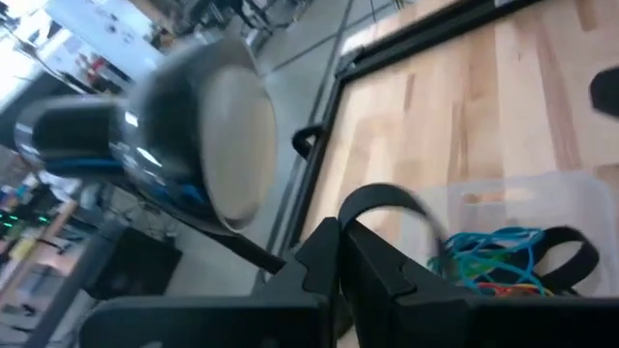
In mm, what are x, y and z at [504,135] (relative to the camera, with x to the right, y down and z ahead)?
(214, -46, 346)

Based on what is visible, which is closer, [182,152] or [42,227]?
[182,152]

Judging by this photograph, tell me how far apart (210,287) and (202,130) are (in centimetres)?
216.7

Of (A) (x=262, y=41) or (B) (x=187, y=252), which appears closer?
(B) (x=187, y=252)

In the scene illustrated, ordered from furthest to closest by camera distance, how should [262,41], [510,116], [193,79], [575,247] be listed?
[262,41]
[510,116]
[575,247]
[193,79]

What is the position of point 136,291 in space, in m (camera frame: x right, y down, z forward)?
(-1.278, 0.835, 2.264)

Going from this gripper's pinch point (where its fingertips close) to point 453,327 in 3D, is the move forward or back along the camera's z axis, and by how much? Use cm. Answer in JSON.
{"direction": "back", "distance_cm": 7.1}

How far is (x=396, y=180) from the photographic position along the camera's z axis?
1.356 feet

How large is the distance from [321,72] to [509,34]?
2.47 m

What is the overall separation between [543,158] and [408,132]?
172 mm

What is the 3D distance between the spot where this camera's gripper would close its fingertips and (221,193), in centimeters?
8.8

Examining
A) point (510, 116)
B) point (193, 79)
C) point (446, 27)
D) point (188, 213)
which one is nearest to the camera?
point (193, 79)

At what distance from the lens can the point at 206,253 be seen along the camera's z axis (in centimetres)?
235.4

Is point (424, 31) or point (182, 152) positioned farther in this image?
point (424, 31)

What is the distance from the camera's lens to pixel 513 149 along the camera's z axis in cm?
33.1

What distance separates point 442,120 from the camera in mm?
417

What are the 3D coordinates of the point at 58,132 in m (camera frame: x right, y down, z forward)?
(-0.167, -0.029, 0.203)

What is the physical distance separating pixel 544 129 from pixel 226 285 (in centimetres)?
198.2

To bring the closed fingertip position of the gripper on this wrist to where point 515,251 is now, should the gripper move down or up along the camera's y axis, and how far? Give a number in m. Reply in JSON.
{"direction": "down", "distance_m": 0.042}

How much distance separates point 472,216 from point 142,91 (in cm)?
31.1

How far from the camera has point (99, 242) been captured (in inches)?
89.41

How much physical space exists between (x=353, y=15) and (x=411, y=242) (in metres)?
3.12

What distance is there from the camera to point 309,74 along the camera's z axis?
288.8cm

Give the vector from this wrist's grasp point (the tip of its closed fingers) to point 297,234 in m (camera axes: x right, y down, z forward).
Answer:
(-0.032, 0.066, 0.356)

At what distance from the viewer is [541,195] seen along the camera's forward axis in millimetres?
290

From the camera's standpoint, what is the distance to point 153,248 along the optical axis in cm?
237.7

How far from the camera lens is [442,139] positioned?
0.40m
